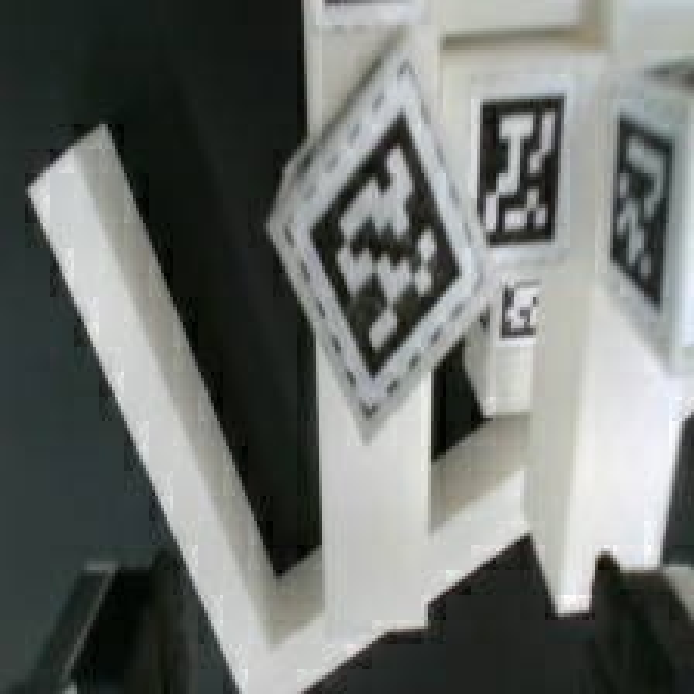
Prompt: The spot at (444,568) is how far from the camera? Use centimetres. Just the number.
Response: 22.6

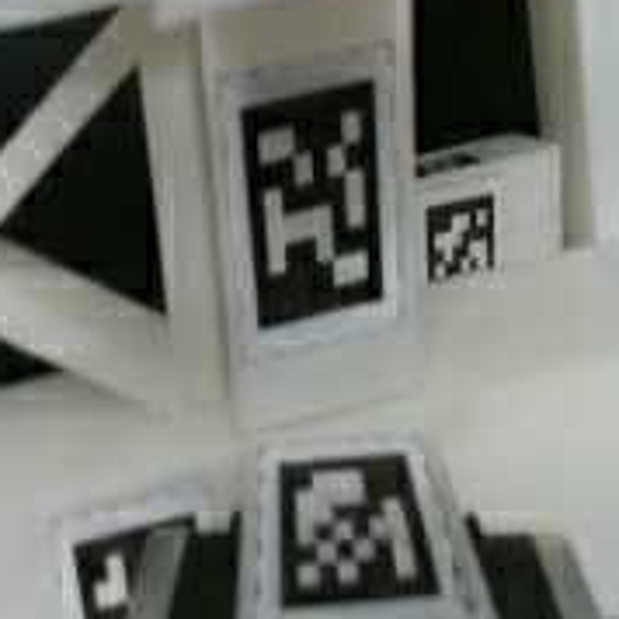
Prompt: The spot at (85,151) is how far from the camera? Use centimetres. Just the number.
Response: 17.2

